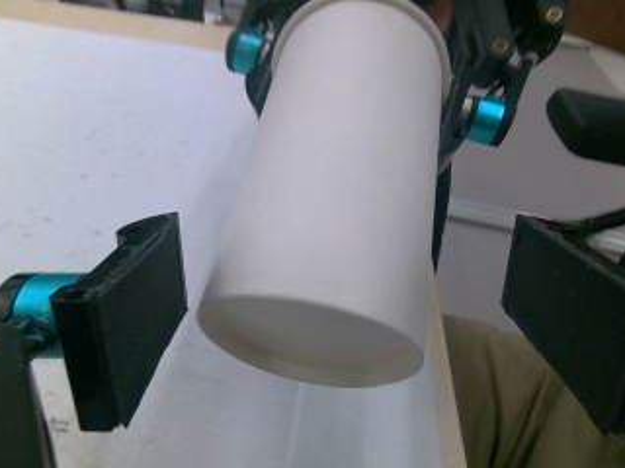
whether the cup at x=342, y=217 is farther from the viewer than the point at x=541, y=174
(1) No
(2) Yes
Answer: (1) No
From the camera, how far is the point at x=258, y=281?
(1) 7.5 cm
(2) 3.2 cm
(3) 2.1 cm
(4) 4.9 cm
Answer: (1) 7.5 cm
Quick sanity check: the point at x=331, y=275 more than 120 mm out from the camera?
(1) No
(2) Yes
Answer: (1) No
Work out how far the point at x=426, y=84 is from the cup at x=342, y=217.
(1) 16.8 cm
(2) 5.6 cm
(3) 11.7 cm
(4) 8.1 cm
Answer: (4) 8.1 cm
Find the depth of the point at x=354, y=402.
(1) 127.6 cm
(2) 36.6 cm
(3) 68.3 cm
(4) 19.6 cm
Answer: (4) 19.6 cm
